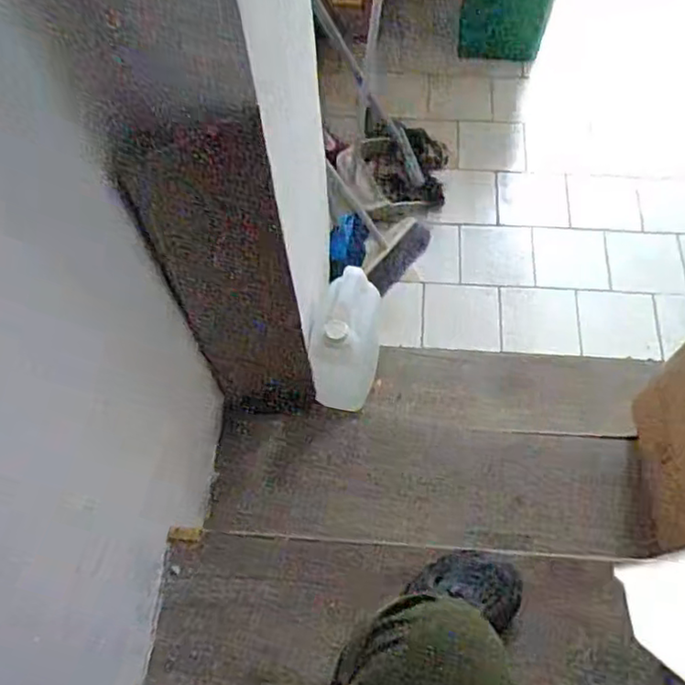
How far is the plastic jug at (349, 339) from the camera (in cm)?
122.9
